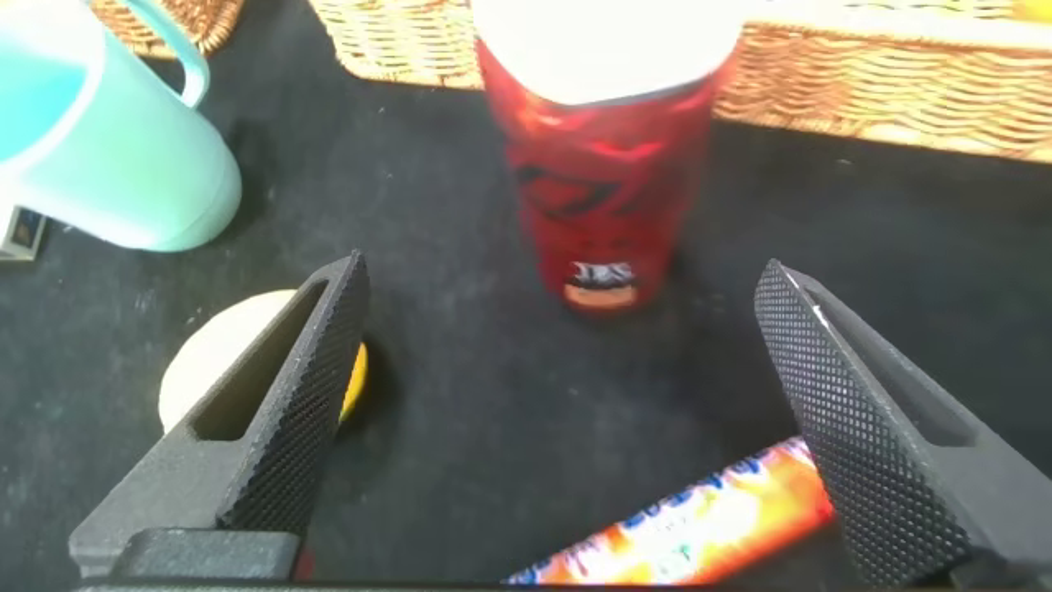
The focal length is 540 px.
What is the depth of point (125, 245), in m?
0.25
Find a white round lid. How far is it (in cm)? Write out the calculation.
Location: (585, 50)
Opposite edges: (492, 52), (730, 52)
Size in pixels = 730 - 492 = 238 px
Physical size ≈ 4.7 cm
Distance = focal length × physical size / size in pixels = 540 × 4.7 / 238 = 10.7 cm
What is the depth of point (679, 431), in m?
0.21
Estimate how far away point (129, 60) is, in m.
0.20
